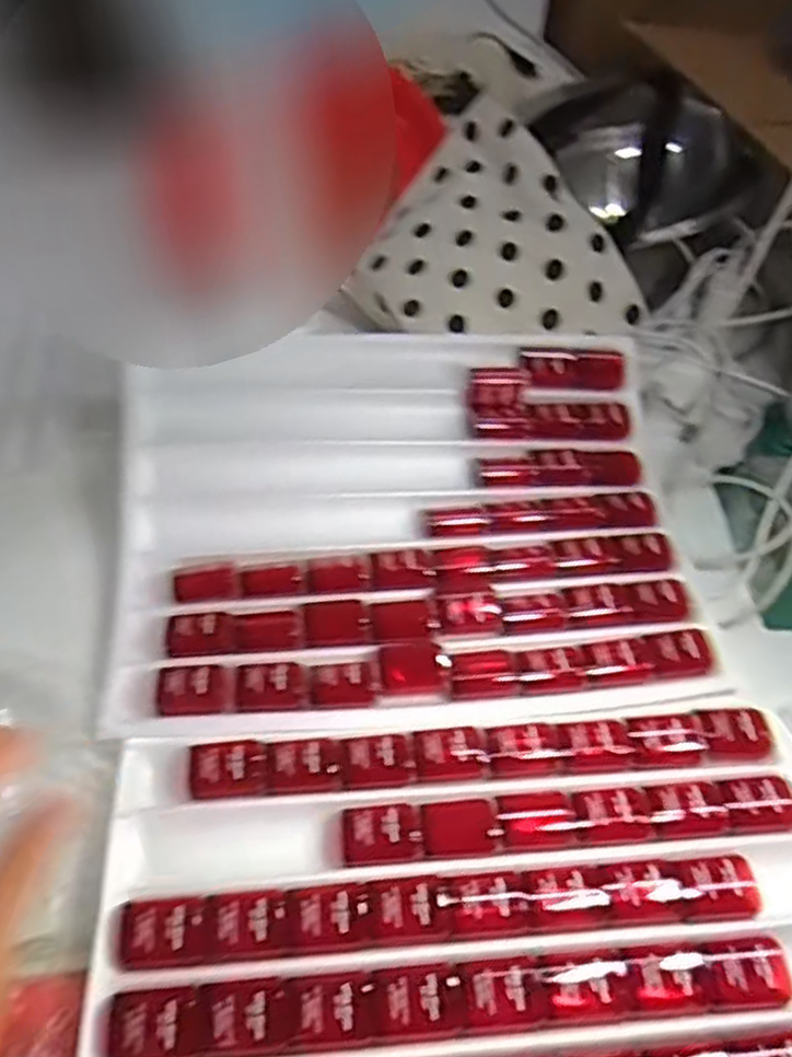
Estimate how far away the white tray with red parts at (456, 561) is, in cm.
58.4
